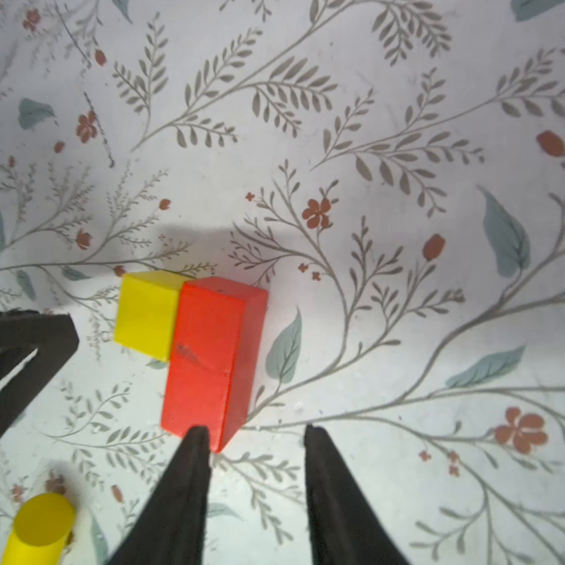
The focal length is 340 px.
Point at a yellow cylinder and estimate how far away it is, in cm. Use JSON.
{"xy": [44, 518], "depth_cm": 18.9}
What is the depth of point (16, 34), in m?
0.218
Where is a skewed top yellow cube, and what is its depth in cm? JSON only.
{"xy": [150, 290], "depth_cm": 14.5}
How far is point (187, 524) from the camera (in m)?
0.071
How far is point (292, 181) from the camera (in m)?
0.154
